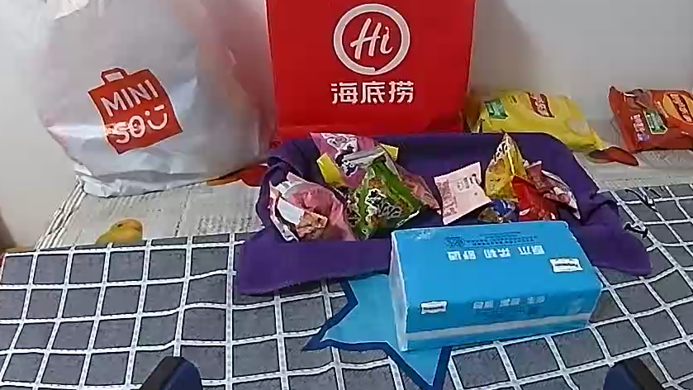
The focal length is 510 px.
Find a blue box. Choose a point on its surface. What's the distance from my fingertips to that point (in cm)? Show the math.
Where the fingertips would meet: pixel (402, 354), depth ≈ 13.1 cm
Blue box: pixel (473, 282), depth ≈ 36.7 cm
Ahead = object depth - fingertip depth = 36.7 - 13.1 = 23.6 cm
Right of the fingertips ≈ 5.1 cm
Down from the fingertips ≈ 0.9 cm
Distance = sqrt(ahead^2 + right^2 + down^2) = sqrt(23.6^2 + 5.1^2 + 0.9^2) = 24.2 cm
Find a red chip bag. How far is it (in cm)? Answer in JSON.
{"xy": [652, 118], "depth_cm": 68.0}
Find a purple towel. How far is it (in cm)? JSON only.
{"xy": [271, 263], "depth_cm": 41.8}
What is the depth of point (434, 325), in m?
0.368
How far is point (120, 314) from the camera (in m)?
0.394
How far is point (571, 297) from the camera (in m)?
0.371
